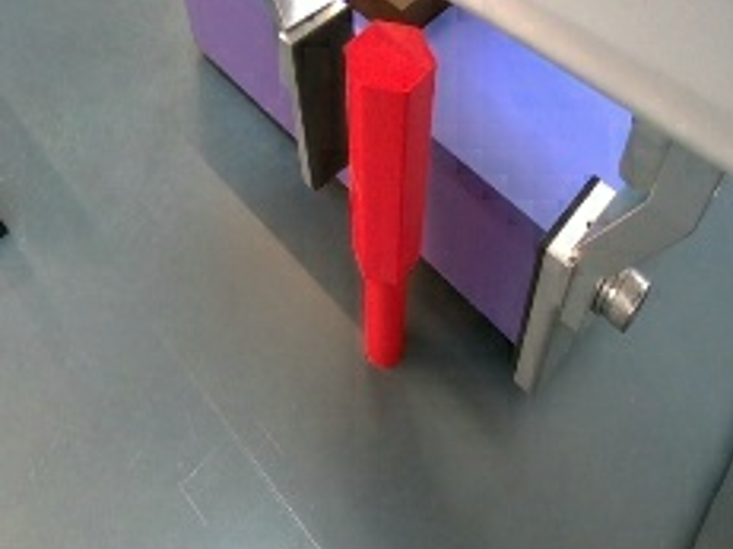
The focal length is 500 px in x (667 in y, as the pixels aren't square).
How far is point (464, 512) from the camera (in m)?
0.178
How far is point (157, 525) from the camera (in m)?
0.171
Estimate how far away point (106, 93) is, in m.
0.260
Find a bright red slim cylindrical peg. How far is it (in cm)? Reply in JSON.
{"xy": [391, 68], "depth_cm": 11.7}
